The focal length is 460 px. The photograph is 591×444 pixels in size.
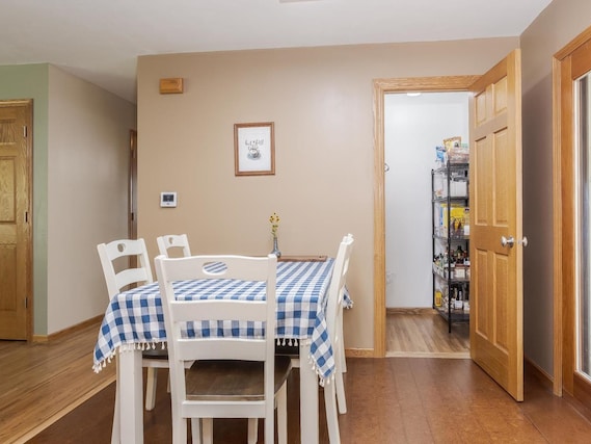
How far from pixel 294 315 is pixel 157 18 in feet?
7.66

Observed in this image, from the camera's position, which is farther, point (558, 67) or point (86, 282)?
point (86, 282)

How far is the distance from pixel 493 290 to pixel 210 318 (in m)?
1.99

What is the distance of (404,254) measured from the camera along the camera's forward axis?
5.00 meters

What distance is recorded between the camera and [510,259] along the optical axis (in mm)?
2591

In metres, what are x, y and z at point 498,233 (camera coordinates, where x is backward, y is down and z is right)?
(-2.77, 0.07, 1.21)

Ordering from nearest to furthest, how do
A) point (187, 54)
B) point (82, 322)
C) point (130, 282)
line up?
1. point (130, 282)
2. point (187, 54)
3. point (82, 322)

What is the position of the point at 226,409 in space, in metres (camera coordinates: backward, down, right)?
(-1.59, 0.64, -0.24)

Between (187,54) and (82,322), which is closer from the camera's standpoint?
(187,54)

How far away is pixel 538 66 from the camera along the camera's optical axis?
297 centimetres

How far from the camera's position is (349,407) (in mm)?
2505

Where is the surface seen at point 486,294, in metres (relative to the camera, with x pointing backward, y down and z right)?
(-2.97, 0.47, 1.22)

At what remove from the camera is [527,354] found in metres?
3.20

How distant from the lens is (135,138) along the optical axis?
5391 mm

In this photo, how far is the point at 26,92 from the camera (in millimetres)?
3951

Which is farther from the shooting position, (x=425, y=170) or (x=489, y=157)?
(x=425, y=170)

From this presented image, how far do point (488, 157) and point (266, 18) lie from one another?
1698 millimetres

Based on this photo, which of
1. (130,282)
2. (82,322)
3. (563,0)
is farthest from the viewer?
(82,322)

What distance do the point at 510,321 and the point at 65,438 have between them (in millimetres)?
2368

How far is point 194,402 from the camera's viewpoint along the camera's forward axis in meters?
1.58

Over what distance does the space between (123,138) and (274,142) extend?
2373 millimetres

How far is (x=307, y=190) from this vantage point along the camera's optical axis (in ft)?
11.7

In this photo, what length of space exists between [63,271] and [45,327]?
1.62ft
